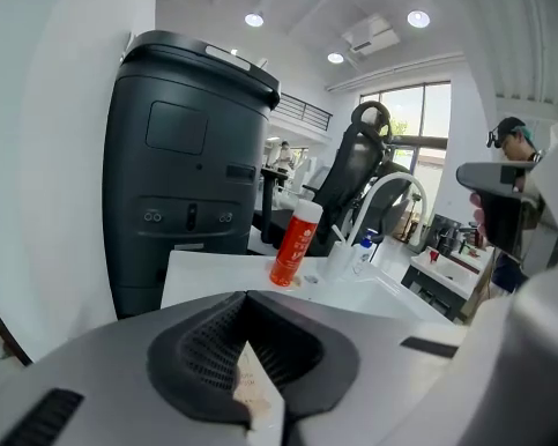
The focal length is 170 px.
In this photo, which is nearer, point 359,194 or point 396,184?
point 359,194

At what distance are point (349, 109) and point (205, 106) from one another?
627.7cm

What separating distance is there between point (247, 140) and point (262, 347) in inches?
21.38

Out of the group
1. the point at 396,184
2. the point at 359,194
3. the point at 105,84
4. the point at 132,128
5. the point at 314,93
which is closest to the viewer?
the point at 105,84

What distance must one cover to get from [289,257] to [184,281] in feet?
0.754

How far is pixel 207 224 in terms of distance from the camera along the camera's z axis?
0.521m

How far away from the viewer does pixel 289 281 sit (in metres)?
0.427

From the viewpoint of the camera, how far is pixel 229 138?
18.25 inches

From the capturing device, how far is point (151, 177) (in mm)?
366

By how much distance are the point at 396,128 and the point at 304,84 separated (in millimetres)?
3065

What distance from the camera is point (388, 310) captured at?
1.603 ft

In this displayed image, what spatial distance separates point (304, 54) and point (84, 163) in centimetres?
647.3

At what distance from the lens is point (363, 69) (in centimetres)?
398.5

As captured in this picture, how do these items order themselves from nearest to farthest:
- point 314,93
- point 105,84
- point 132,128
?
point 105,84, point 132,128, point 314,93

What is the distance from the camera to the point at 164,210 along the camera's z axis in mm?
418

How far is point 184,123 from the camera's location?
1.195 ft

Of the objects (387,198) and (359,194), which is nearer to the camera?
(359,194)

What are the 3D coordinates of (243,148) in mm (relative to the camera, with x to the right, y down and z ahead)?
(-107, -234, 509)

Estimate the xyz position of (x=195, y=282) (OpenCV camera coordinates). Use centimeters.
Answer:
(-16.2, 12.3, 31.8)

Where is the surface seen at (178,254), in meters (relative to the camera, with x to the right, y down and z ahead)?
(-0.229, 0.078, 0.361)

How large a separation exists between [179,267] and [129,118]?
1.261 feet

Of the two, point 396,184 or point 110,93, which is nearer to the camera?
point 110,93

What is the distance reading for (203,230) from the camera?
1.705 ft
